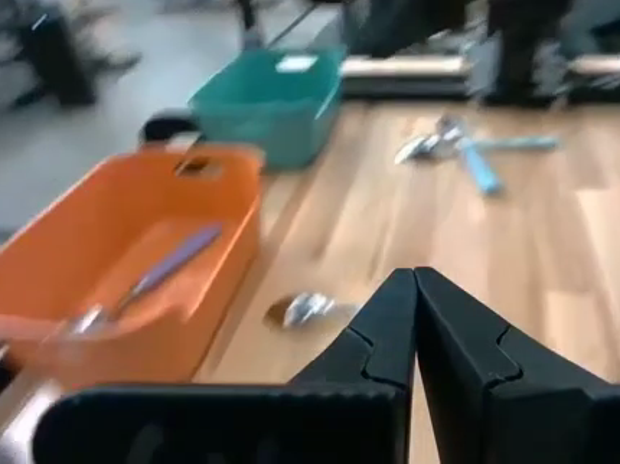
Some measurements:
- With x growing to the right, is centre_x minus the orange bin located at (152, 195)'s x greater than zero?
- yes
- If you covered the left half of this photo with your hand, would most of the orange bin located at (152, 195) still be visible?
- no
